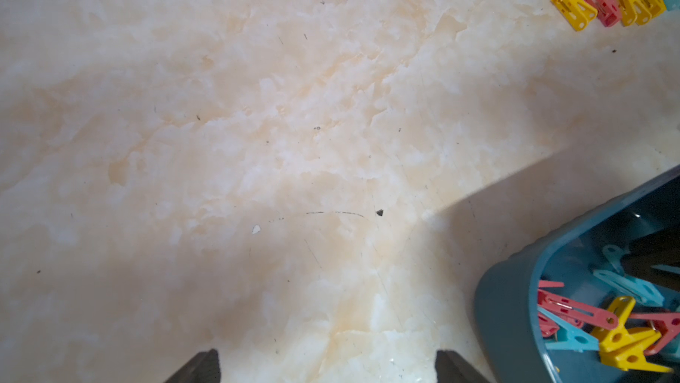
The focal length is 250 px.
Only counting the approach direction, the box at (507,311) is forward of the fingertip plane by 5.5cm.
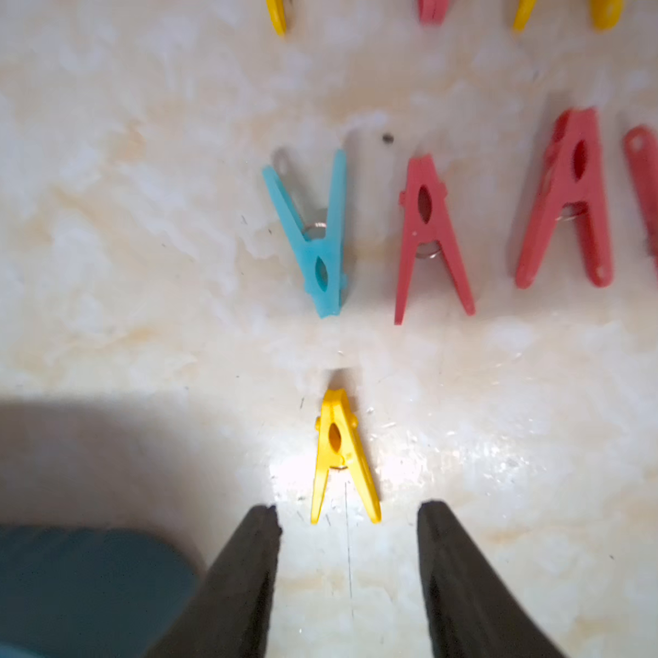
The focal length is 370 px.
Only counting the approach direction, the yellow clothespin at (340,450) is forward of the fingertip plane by 5.0cm.
